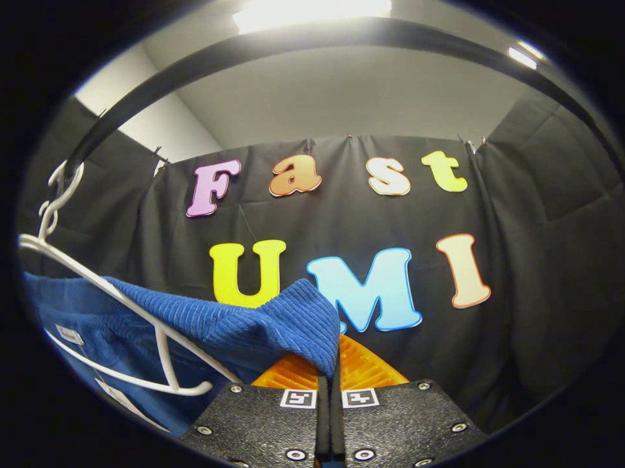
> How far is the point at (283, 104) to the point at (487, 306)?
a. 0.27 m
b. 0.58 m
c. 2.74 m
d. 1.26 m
c.
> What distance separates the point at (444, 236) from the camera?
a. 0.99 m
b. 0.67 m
b.
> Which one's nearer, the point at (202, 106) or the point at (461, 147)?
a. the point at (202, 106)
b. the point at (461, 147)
b.
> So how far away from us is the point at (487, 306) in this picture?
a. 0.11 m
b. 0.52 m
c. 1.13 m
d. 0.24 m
b.
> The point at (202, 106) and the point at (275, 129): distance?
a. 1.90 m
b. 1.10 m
b.
